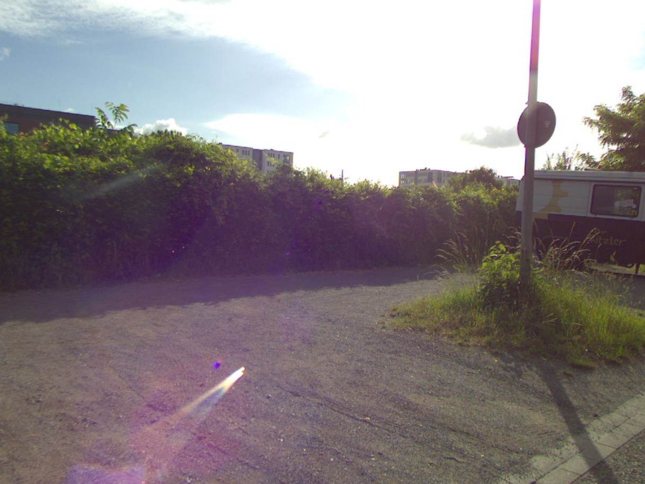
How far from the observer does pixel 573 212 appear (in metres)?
14.7

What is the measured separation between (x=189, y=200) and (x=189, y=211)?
0.67 ft

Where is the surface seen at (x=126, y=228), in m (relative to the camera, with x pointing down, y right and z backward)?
(-0.22, -3.34, -8.78)

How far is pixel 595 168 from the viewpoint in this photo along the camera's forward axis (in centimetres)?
1497

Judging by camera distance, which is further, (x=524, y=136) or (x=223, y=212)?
(x=223, y=212)

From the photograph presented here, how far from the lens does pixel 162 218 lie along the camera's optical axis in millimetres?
9145

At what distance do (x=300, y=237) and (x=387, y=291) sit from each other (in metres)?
3.07

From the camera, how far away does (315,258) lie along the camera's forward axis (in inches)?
457

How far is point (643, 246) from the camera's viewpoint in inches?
536

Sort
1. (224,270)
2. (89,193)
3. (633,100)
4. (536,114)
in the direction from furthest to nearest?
(633,100), (224,270), (89,193), (536,114)

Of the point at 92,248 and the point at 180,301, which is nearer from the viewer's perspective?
the point at 180,301

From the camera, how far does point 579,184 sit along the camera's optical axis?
14.7 m

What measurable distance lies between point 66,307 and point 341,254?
678 centimetres

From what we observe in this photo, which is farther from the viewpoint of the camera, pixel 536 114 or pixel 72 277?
pixel 72 277

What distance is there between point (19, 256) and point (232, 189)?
3.90 meters

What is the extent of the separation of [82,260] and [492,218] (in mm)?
12421

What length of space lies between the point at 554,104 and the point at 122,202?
22.0ft

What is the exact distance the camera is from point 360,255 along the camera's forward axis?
41.2 ft

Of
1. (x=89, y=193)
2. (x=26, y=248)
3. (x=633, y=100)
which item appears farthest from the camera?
(x=633, y=100)

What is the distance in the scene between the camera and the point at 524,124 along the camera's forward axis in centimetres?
734

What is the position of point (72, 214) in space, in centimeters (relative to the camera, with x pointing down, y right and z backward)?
(-42, -402, -830)

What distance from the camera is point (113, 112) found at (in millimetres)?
10126

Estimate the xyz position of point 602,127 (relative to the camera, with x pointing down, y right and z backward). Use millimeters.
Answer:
(-3461, 8737, -16846)
